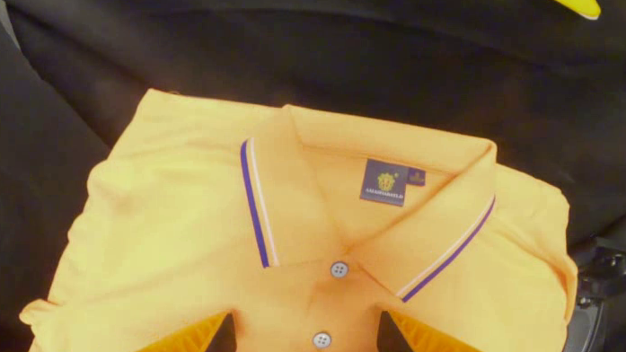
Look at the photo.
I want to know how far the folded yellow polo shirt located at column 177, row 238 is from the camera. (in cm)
14.5 centimeters.
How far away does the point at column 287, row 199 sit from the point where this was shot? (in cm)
15.2 centimeters.
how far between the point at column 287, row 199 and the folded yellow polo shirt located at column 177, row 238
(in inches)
2.6 inches.
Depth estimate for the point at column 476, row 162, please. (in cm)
15.4 centimeters.
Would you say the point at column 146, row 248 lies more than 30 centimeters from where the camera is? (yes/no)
No.
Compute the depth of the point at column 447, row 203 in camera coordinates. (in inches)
5.7 inches.
